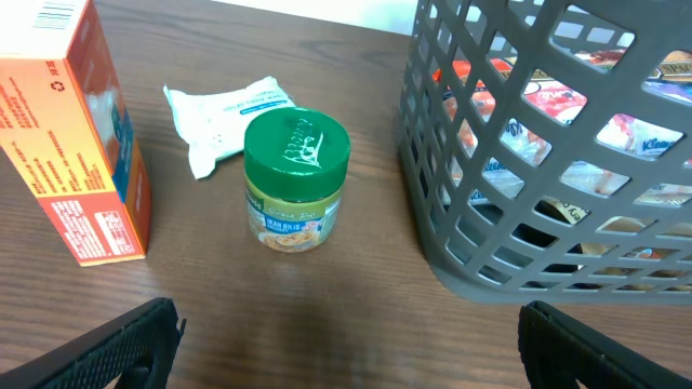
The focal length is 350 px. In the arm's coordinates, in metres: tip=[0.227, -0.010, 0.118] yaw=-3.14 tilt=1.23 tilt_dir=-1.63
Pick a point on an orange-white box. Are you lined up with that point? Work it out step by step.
Orange-white box: at (68, 142)
Spot straight below the gripper: below the image
Offset right in the image ≈ -0.126 m
Offset up in the image ≈ 0.085 m
Image right, in the arm's axes = (cos(yaw), sin(yaw)) = (cos(-3.14), sin(-3.14)) = (-1.000, -0.002)
Image up, in the arm's axes = (-sin(yaw), cos(yaw)) = (0.002, -1.000)
Move = offset right × image right + offset up × image up = -0.126 × (-1.000, -0.002) + 0.085 × (0.002, -1.000) = (0.126, -0.085) m
Target = tip + move = (0.227, -0.010) + (0.126, -0.085) = (0.353, -0.095) m
Length of the move = √(0.126² + (-0.085)²) = 0.152 m
Lined up (within 0.02 m)? 0.152 ≥ 0.02, so no
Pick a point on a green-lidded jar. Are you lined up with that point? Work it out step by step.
Green-lidded jar: at (296, 139)
Spot straight below the gripper: below the image
Offset right in the image ≈ -0.025 m
Offset up in the image ≈ 0.131 m
Image right, in the arm's axes = (cos(yaw), sin(yaw)) = (cos(-3.14), sin(-3.14)) = (-1.000, -0.002)
Image up, in the arm's axes = (-sin(yaw), cos(yaw)) = (0.002, -1.000)
Move = offset right × image right + offset up × image up = -0.025 × (-1.000, -0.002) + 0.131 × (0.002, -1.000) = (0.025, -0.131) m
Target = tip + move = (0.227, -0.010) + (0.025, -0.131) = (0.252, -0.141) m
Length of the move = √(0.025² + (-0.131)²) = 0.133 m
Lined up (within 0.02 m)? 0.133 ≥ 0.02, so no
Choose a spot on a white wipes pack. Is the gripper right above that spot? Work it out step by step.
White wipes pack: at (212, 117)
Spot straight below the gripper: below the image
Offset right in the image ≈ -0.099 m
Offset up in the image ≈ 0.203 m
Image right, in the arm's axes = (cos(yaw), sin(yaw)) = (cos(-3.14), sin(-3.14)) = (-1.000, -0.002)
Image up, in the arm's axes = (-sin(yaw), cos(yaw)) = (0.002, -1.000)
Move = offset right × image right + offset up × image up = -0.099 × (-1.000, -0.002) + 0.203 × (0.002, -1.000) = (0.099, -0.203) m
Target = tip + move = (0.227, -0.010) + (0.099, -0.203) = (0.326, -0.213) m
Length of the move = √(0.099² + (-0.203)²) = 0.226 m
Lined up (within 0.02 m)? 0.226 ≥ 0.02, so no
